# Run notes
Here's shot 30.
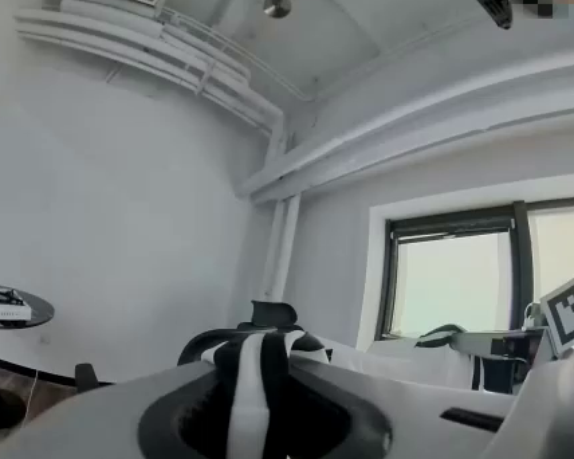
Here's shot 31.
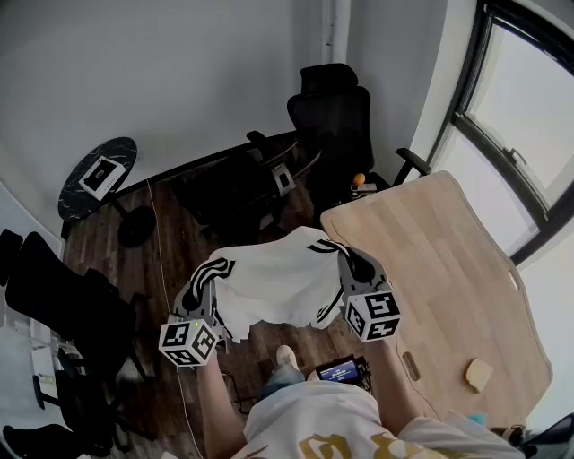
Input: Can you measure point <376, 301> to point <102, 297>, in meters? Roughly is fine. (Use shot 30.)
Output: roughly 2.1 m
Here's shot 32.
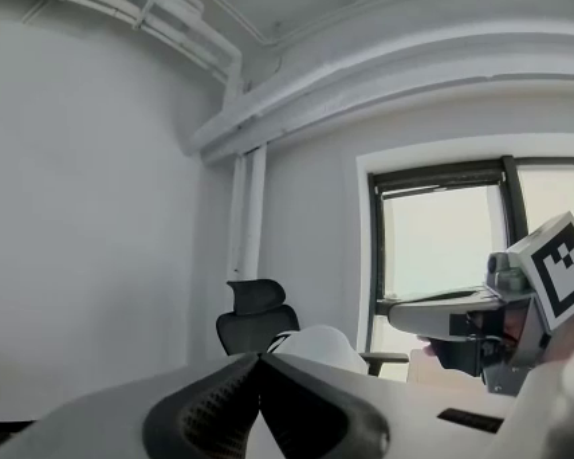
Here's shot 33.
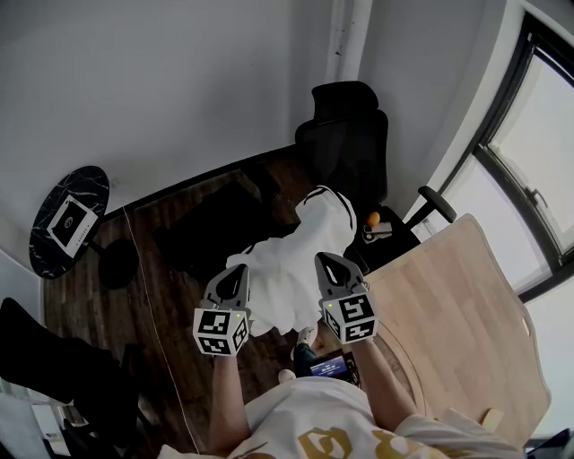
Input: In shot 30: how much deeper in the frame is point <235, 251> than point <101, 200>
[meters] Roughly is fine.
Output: roughly 0.7 m
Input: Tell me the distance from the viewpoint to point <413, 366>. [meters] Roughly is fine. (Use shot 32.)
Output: roughly 0.7 m
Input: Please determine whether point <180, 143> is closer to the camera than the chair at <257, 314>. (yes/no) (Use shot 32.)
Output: no
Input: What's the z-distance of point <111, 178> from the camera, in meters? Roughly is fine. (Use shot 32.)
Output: roughly 1.0 m
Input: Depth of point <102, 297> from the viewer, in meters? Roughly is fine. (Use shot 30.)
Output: roughly 1.1 m
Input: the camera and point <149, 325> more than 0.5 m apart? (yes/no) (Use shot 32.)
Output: yes
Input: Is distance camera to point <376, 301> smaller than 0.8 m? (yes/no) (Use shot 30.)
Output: no
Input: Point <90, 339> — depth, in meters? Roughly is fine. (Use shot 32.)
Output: roughly 0.7 m
